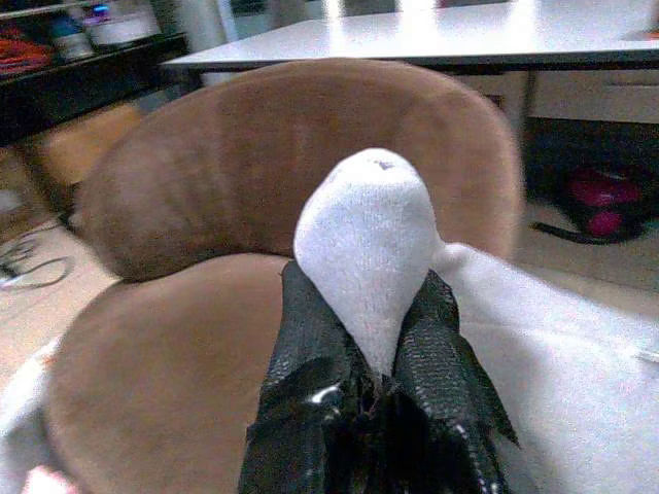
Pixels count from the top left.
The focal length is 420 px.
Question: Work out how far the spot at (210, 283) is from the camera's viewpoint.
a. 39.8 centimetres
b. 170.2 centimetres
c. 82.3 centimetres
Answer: c

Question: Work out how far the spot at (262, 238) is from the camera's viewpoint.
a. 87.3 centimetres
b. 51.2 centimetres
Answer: a

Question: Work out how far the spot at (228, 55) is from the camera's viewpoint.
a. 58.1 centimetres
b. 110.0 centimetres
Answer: b

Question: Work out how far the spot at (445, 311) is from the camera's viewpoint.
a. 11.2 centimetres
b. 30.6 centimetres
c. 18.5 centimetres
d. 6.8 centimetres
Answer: d

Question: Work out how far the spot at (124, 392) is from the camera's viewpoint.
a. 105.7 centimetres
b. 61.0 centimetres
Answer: b

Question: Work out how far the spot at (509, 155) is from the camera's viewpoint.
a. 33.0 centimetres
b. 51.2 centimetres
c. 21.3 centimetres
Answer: b

